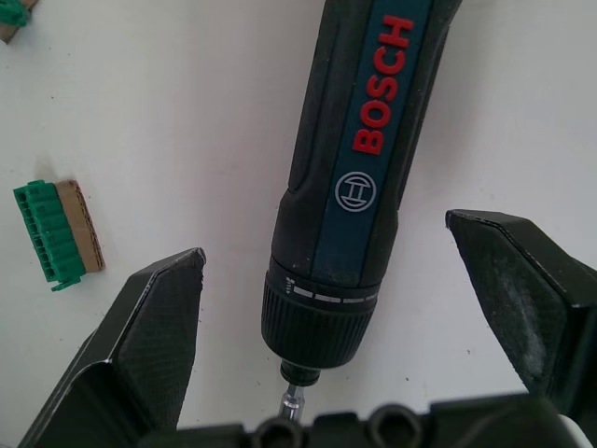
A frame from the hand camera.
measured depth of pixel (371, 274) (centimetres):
10.7
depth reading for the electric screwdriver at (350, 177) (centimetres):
10.0
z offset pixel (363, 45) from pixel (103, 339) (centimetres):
2.8
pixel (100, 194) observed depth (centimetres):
15.7
